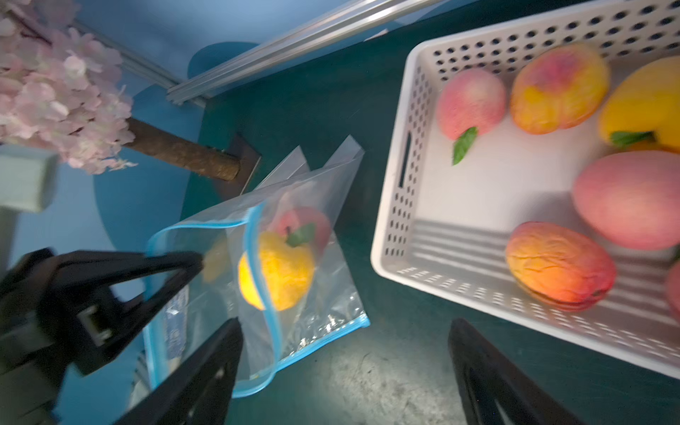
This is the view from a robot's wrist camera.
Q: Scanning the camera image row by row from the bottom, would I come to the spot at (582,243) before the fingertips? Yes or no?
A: no
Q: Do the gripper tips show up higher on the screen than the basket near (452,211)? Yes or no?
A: no
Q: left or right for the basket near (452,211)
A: right
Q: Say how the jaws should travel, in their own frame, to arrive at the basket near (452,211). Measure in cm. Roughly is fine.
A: 14 centimeters right, 6 centimeters down, 20 centimeters forward
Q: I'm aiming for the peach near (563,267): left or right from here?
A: right
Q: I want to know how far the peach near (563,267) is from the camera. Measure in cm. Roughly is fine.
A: 19 centimeters
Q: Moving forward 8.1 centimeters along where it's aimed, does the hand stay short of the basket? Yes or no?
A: yes
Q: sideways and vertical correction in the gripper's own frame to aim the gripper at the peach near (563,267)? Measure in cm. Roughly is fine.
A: 17 centimeters right, 4 centimeters down
